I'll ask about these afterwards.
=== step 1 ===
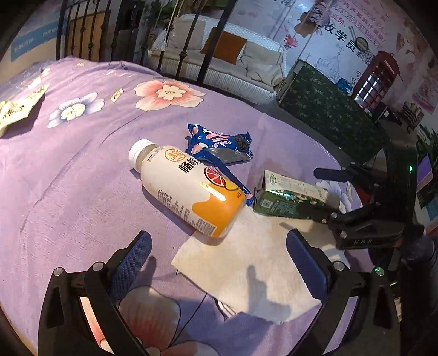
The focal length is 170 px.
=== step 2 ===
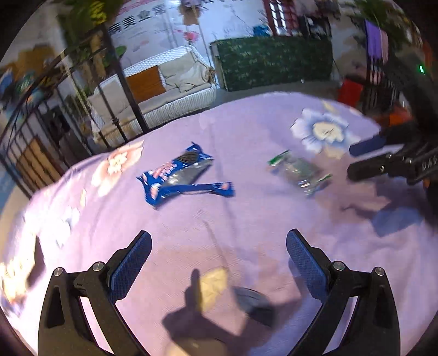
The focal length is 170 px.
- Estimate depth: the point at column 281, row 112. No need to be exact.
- approximately 32 cm
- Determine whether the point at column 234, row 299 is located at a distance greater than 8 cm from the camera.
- yes
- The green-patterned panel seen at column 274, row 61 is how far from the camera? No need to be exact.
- approximately 171 cm
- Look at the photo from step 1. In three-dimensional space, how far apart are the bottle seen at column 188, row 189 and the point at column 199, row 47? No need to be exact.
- approximately 175 cm
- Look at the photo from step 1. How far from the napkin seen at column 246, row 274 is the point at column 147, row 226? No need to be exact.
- approximately 12 cm
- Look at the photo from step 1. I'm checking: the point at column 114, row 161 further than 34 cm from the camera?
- no
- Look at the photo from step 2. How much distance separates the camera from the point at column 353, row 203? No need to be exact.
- approximately 16 cm
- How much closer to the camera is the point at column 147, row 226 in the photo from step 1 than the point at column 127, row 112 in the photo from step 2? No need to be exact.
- 109 cm
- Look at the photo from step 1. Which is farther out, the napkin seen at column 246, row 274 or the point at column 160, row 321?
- the napkin seen at column 246, row 274
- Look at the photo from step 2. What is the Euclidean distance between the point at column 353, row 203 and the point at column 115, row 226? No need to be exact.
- approximately 34 cm
